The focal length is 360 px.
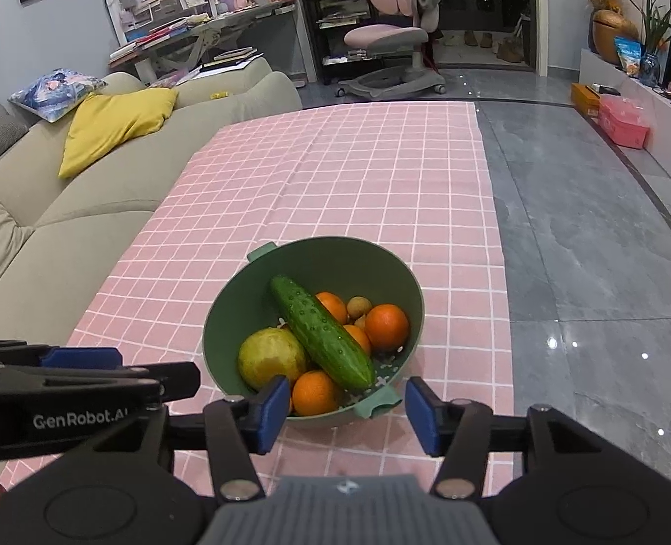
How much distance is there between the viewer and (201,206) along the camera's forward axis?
64.3 centimetres

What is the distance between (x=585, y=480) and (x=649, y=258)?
3.993ft

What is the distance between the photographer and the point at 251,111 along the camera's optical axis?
45.86 inches

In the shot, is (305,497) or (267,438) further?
(267,438)

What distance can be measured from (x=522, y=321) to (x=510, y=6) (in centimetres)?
357.1

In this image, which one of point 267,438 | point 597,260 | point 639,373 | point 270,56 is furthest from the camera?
point 270,56

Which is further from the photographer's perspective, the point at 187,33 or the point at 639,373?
the point at 187,33

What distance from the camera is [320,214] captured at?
54.4 cm

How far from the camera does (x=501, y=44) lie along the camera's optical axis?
2508 millimetres

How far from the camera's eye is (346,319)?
37.2 centimetres

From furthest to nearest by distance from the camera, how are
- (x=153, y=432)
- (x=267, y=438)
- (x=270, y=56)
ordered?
(x=270, y=56), (x=267, y=438), (x=153, y=432)

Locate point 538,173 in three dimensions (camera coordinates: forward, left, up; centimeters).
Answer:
(122.2, -77.4, 39.4)

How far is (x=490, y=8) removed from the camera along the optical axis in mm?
2724

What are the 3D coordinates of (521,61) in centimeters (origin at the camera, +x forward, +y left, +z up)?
(241.3, -152.7, 180.9)

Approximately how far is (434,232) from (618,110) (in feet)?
5.451

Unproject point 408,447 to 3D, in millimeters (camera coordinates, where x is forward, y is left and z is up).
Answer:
(285, -62, -150)

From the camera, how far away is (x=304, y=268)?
0.384 m

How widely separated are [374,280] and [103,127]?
1245mm

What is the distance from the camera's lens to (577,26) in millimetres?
1726

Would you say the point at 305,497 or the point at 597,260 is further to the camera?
the point at 597,260

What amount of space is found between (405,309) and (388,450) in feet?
0.421

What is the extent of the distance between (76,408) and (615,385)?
912 mm

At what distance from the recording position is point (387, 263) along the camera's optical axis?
343mm
